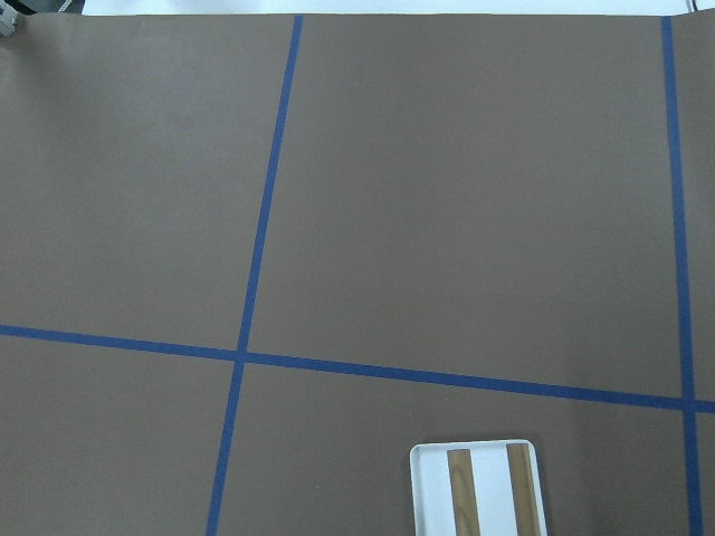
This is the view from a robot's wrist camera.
Prompt: Give the depth of point 260,228 relative to the camera. Use inches. Just the number.
Response: 21.1

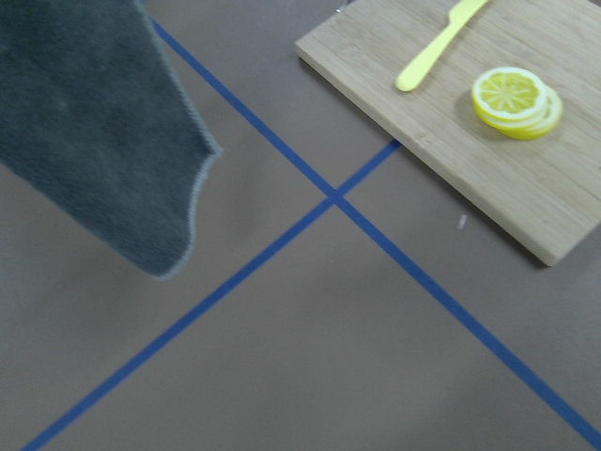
Prompt: Give the depth of point 305,331 relative to the camera. Use inches. Just the number.
Response: 13.7

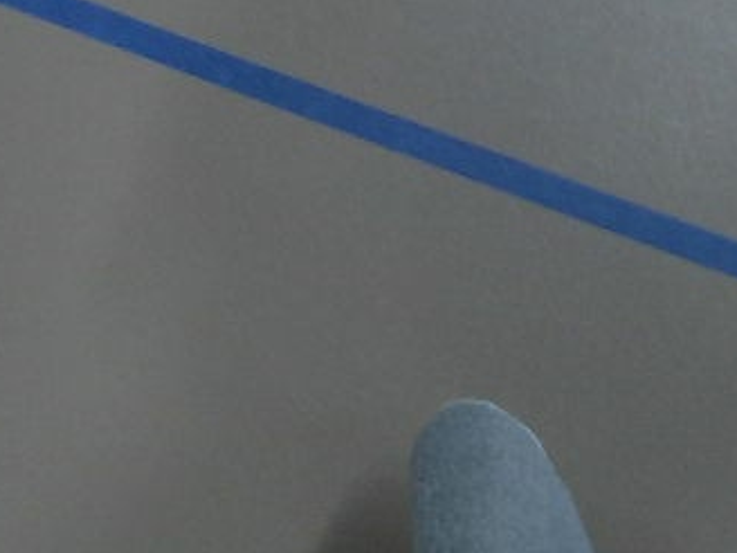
Prompt: Give the depth of point 383,46 relative to the camera. Use inches. Just the number.
Response: 11.5

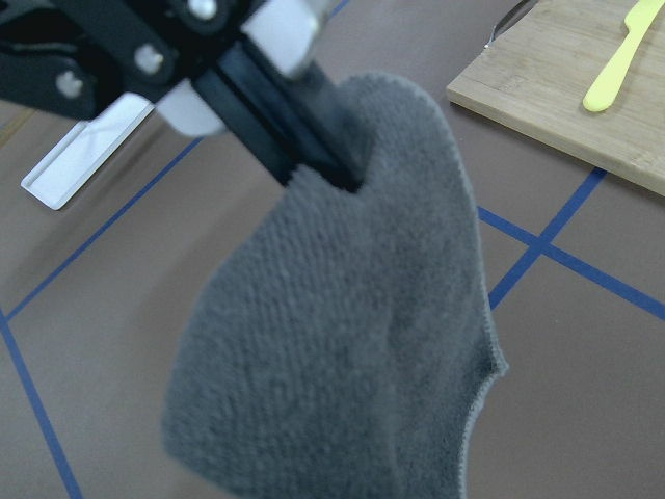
Prompt: Give the depth of point 4,379 relative to the camera. Use inches. Just the number.
Response: 19.2

